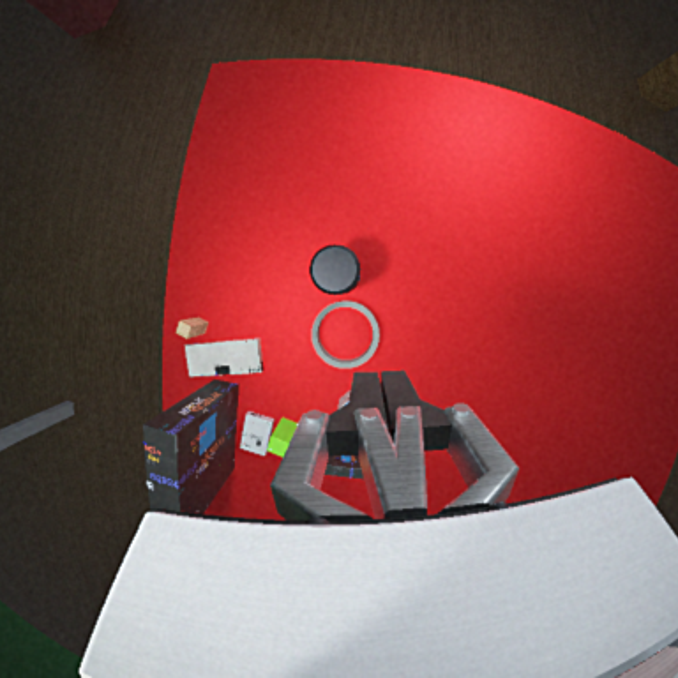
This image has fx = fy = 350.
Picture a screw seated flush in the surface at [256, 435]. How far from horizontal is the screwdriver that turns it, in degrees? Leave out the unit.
90
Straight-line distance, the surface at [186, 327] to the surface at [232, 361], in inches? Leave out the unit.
3.3
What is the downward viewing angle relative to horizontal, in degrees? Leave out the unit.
82
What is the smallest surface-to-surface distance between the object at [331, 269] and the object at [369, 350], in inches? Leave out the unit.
0.4
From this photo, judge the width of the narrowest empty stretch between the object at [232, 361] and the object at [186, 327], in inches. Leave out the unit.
0.6
